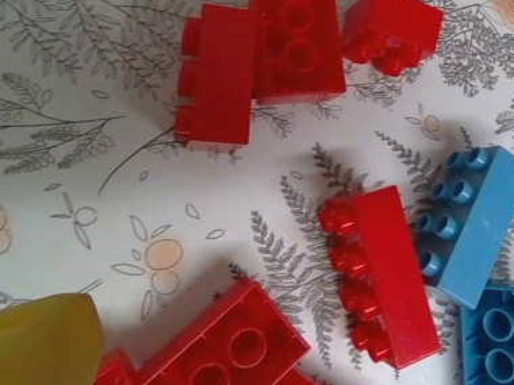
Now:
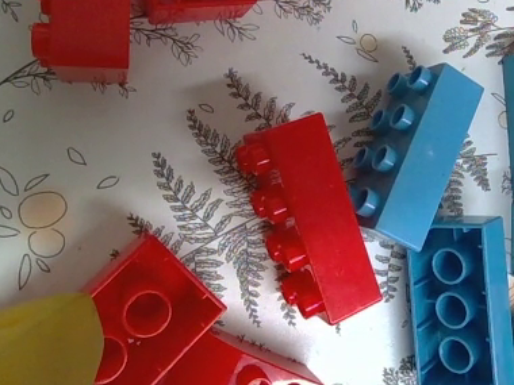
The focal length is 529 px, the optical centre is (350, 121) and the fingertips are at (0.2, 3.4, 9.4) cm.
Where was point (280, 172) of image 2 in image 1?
[361, 233]
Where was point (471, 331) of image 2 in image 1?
out of view
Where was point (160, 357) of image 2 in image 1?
out of view
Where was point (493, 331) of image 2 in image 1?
out of view
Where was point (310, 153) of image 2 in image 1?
[387, 219]
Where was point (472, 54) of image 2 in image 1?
out of view
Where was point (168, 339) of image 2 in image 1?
[262, 371]
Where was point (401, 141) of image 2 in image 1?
[459, 211]
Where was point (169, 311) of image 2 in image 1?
[265, 347]
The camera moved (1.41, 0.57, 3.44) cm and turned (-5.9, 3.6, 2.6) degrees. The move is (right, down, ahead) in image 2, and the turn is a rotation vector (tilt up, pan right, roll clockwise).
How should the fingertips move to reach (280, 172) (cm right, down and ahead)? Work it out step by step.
Match in image 1: (361, 233)
Lens distortion: small
Without the rotation = (361, 233) rotated by (5.9, -3.6, -2.6) degrees = (332, 177)
Disparity in x = 332 − 280 = 52 px
Pixels from centre = 332 − 350 = -18 px
Depth = (focal length × move right − pixels from centre × move ahead) / disparity = (529 × 1.41 − (-18) × 3.44) / 52 = (745.89 − (-61.92)) / 52 = 807.81 / 52 = 15.5 cm
Right of the camera = (x − centre x) × depth / focal length = (280 − 350) × 15.5 / 529 = -2.1 cm
Down from the camera = (y − centre y) × depth / focal length = (172 − 121) × 15.5 / 529 = 1.5 cm
Offset = (right, down, depth) − fingertips = (-2.1, 1.5, 15.5) − (0.2, 3.4, 9.4) = (-2.3, -1.9, 6.1) cm
Between the fingers? no
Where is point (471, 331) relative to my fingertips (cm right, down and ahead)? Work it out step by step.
Match in image 1: out of view, so can't triangulate
Estimated depth ≈ 18.9 cm
Right of the camera = (x − centre x) × depth / focal length = (471 − 350) × 18.9 / 529 = 4.3 cm
Down from the camera = (y − centre y) × depth / focal length = (331 − 121) × 18.9 / 529 = 7.5 cm
Offset = (right, down, depth) − fingertips = (4.3, 7.5, 18.9) − (0.2, 3.4, 9.4) = (4.1, 4.1, 9.5) cm
Between the fingers? no
